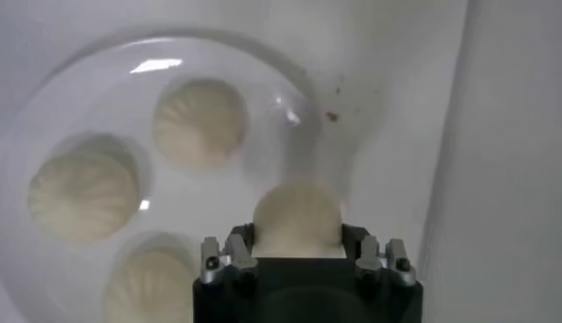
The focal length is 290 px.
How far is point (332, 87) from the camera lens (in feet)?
1.077

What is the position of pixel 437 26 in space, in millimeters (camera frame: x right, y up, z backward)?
(188, 169, -353)

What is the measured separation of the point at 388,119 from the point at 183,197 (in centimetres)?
24.6

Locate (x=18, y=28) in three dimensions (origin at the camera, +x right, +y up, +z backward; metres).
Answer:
(-0.233, 0.120, -0.254)

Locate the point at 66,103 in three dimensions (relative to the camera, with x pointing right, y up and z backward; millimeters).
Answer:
(-189, 53, -250)

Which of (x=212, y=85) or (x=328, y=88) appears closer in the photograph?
(x=212, y=85)

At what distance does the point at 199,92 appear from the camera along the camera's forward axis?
27.4 cm

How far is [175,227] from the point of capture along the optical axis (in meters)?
0.290

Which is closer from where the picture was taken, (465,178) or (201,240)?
(201,240)

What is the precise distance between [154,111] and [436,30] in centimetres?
33.9

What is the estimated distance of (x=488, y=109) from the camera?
32.6 centimetres

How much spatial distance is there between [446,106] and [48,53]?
1.405 feet

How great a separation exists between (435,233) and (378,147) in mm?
133

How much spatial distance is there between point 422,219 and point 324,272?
0.835 ft

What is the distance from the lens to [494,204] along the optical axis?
30.2cm

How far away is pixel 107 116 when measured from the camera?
0.266 m

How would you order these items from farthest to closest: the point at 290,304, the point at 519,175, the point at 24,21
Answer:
1. the point at 519,175
2. the point at 24,21
3. the point at 290,304

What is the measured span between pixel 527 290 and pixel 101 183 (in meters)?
0.383

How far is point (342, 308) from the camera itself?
0.128m

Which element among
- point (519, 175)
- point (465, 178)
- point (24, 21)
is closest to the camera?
point (24, 21)

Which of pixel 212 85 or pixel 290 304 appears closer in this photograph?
pixel 290 304

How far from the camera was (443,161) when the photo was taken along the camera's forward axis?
1.185 ft

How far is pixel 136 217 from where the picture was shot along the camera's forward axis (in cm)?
28.1
